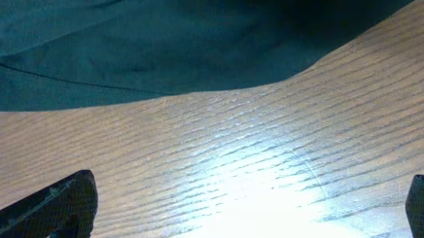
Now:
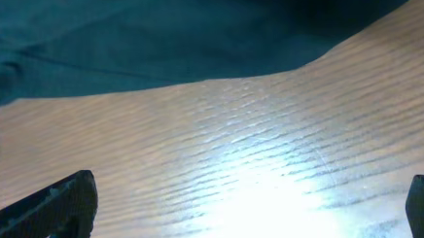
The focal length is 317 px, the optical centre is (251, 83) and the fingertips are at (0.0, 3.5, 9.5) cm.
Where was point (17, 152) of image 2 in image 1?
out of view
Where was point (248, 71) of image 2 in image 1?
[235, 83]
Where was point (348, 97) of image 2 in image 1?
[339, 108]
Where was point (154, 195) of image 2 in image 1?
[140, 210]
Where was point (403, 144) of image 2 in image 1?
[394, 155]
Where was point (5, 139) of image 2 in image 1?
out of view
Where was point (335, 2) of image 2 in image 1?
[323, 11]
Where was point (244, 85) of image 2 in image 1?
[232, 96]
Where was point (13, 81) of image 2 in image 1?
out of view
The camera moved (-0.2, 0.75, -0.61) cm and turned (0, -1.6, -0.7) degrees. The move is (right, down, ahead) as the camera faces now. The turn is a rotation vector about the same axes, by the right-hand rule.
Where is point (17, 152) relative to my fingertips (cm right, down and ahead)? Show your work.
Same point in image 1: out of view, so can't triangulate
Estimated depth ≈ 25.2 cm
Right of the camera ≈ -18.9 cm
Down from the camera ≈ 5.6 cm
From the fingertips = (right, down, depth) − fingertips = (-18.9, 5.6, 25.2) − (0.0, 3.5, 9.5) = (-18.9, 2.1, 15.7) cm
Would the fingertips close on that exact spot? no
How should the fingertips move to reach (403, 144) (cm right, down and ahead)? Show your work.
Same point in image 1: (394, 155)
Lens distortion: small
With the camera's turn undone = (394, 155) rotated by (0, 1.6, 0.7) degrees = (404, 158)
Shift in y = 158 − 144 = 14 px
Pixels from centre = 158 − 83 = 75 px
Depth = (focal length × move down − pixels from centre × move ahead) / shift = (317 × 0.75 − 75 × (-0.61)) / 14 = (237.75 − (-45.75)) / 14 = 283.5 / 14 = 20.2 cm
Right of the camera = (x − centre x) × depth / focal length = (403 − 251) × 20.2 / 317 = 9.7 cm
Down from the camera = (y − centre y) × depth / focal length = (144 − 83) × 20.2 / 317 = 3.9 cm
From the fingertips = (right, down, depth) − fingertips = (9.7, 3.9, 20.2) − (0.0, 3.5, 9.5) = (9.7, 0.4, 10.7) cm
Would the fingertips close on that exact spot? no
